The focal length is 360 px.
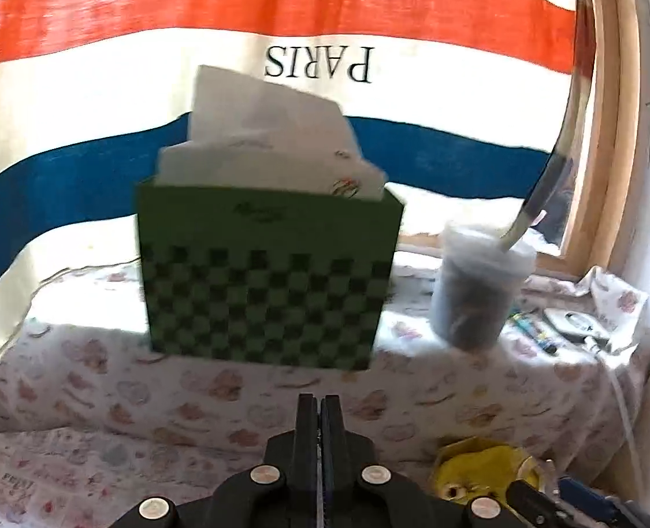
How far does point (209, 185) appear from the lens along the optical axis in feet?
0.668

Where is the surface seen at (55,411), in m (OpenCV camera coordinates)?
(-0.312, 0.158, 0.295)

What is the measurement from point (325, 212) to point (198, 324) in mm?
120

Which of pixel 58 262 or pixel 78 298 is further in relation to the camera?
pixel 78 298

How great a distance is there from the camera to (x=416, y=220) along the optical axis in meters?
0.345

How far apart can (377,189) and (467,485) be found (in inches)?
11.80

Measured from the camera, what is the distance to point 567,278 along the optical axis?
1.422 ft

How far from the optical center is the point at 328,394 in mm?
297

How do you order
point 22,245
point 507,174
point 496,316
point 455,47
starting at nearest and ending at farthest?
point 22,245, point 455,47, point 507,174, point 496,316

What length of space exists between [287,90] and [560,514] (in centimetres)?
33.0

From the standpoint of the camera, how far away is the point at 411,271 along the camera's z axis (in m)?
0.382

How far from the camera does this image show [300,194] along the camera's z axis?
20.9 cm

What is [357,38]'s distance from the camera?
25.9 cm

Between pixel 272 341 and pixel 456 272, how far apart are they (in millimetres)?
171

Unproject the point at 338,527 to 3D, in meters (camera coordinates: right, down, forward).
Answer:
(0.003, 0.055, 0.059)

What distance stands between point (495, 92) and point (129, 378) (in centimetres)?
40.2

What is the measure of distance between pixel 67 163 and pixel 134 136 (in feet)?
0.189

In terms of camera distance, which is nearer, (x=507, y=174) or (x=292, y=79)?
(x=507, y=174)

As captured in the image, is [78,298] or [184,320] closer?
[184,320]

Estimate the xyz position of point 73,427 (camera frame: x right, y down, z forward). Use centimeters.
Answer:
(-29.1, 17.8, 29.9)

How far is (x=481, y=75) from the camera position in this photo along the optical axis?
0.763 ft

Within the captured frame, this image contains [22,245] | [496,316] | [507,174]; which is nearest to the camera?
[22,245]

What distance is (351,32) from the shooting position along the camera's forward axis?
260 mm
